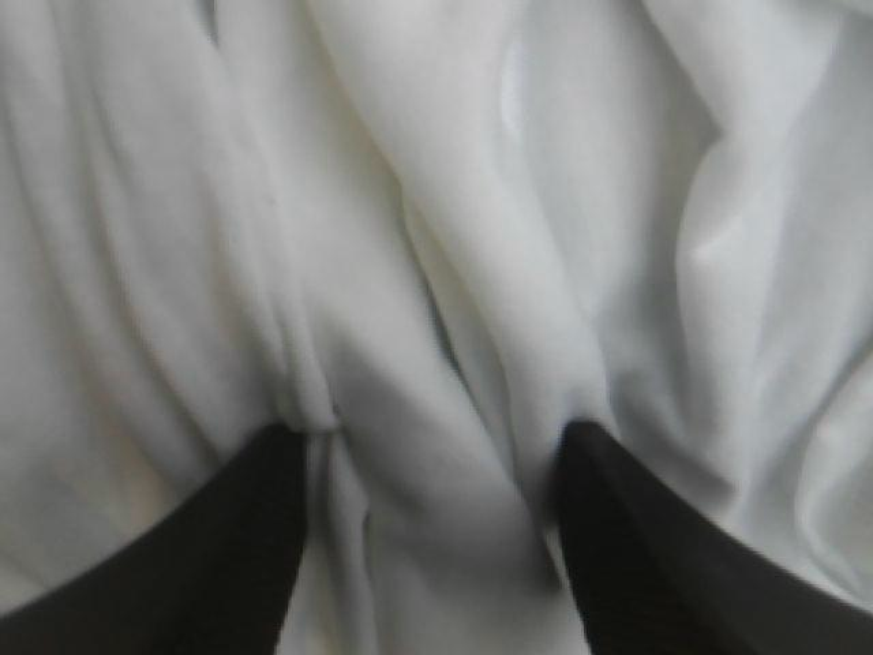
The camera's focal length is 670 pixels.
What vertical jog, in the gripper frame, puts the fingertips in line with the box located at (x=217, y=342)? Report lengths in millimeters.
box not found
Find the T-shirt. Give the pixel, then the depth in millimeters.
(x=437, y=273), 104 mm
